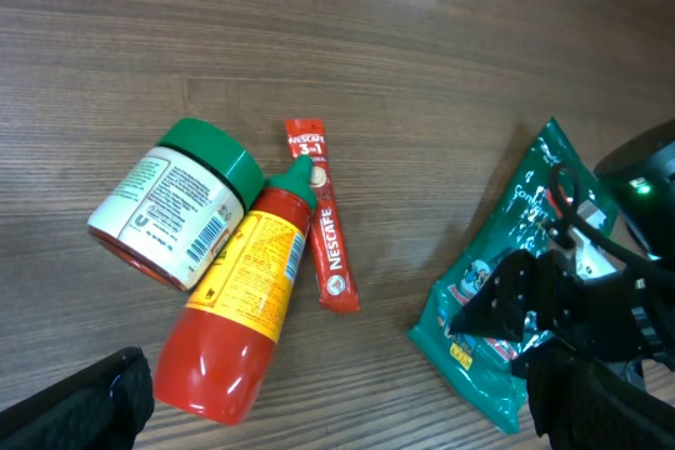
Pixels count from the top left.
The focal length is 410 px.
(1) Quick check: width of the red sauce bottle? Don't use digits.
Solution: Two inches
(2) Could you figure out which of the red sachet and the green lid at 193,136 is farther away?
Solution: The red sachet
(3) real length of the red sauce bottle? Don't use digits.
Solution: Seven inches
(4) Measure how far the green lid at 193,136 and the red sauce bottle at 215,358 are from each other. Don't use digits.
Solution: Five inches
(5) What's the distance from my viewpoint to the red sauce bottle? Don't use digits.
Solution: Eight inches
